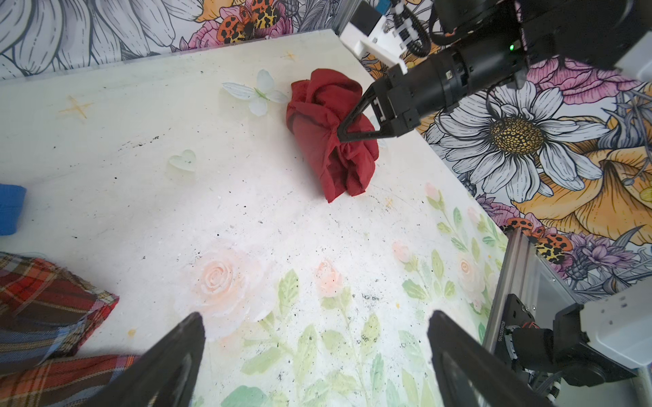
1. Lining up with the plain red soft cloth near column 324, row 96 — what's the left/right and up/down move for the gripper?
Jog 16 mm right and 56 mm up.
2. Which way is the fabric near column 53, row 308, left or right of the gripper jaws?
For the fabric near column 53, row 308, it's left.
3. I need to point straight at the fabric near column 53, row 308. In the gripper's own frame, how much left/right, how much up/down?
It's 213 mm left and 72 mm down.
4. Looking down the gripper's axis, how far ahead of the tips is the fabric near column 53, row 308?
Looks like 69 mm.
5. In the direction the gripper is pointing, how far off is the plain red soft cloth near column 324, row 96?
Around 341 mm to go.
